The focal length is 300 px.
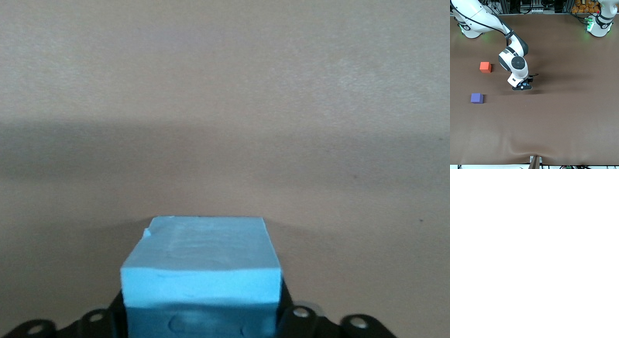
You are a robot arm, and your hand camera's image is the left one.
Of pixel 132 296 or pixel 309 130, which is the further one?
pixel 309 130

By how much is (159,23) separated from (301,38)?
2.82 inches

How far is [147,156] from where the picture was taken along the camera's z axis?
6.37 inches

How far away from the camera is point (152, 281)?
0.370 ft

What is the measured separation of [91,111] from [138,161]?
0.114ft

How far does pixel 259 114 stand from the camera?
0.522 feet

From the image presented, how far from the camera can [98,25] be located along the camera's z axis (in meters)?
0.15

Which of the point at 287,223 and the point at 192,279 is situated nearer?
the point at 192,279

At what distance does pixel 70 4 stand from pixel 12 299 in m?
0.17

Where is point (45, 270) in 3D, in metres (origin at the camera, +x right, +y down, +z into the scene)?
(-0.104, 0.058, 0.171)

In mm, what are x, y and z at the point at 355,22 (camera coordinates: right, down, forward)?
(66, -74, 151)

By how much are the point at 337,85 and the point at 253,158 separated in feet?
0.19

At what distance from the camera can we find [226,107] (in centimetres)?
15.8

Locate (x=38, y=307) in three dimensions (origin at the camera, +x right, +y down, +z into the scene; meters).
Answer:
(-0.110, 0.082, 0.175)

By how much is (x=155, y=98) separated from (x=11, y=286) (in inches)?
5.42

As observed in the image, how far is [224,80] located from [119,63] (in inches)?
2.12

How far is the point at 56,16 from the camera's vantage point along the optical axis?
0.484ft

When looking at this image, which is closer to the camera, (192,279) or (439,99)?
(192,279)

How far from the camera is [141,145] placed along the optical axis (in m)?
0.16

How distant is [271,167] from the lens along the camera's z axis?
0.16 metres

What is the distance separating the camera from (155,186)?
6.48 inches
